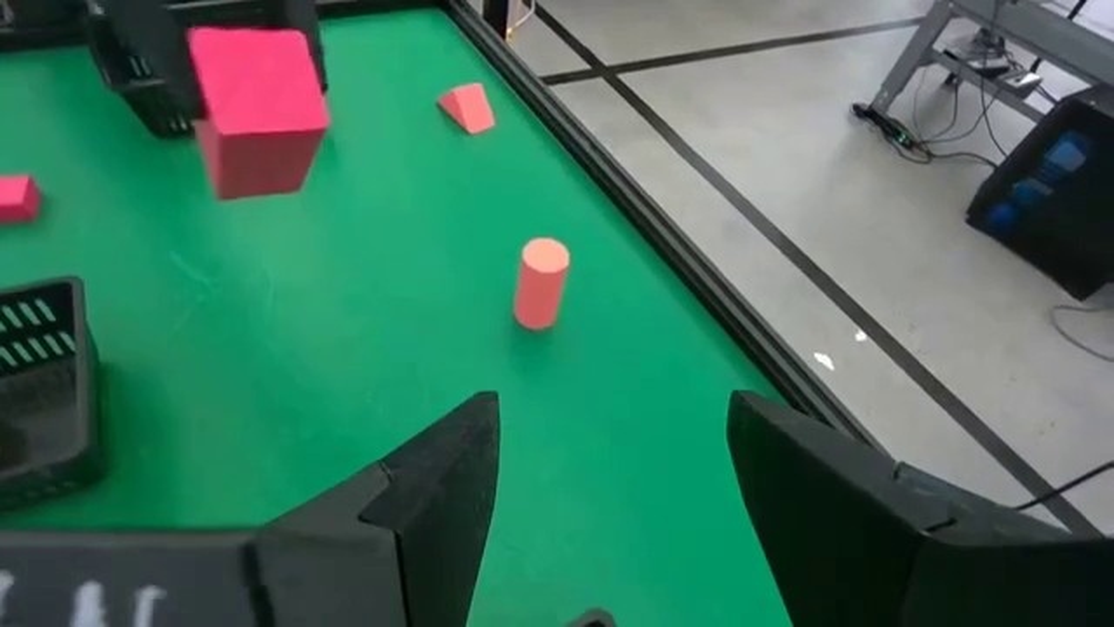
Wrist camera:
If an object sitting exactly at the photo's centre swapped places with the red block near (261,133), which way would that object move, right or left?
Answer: left
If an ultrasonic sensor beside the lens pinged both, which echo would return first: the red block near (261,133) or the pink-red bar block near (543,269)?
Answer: the red block
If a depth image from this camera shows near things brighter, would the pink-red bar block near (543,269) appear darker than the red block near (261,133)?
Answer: yes
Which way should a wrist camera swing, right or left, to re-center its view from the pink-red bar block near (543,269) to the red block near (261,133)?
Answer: left
